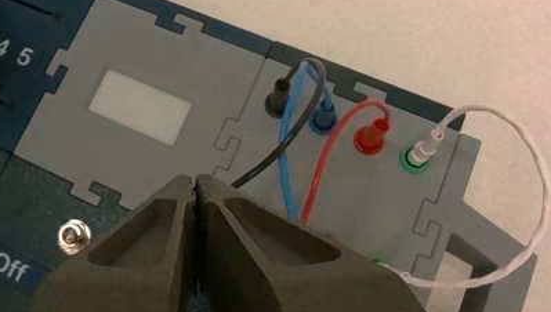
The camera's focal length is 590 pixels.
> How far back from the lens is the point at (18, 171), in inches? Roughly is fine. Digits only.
11
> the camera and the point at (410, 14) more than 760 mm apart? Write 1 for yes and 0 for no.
0
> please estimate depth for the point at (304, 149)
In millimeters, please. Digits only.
293
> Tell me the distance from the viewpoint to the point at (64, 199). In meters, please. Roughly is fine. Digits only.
0.28
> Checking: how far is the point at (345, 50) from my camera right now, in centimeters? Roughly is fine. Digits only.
40
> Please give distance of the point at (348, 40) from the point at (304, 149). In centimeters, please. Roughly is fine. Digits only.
13
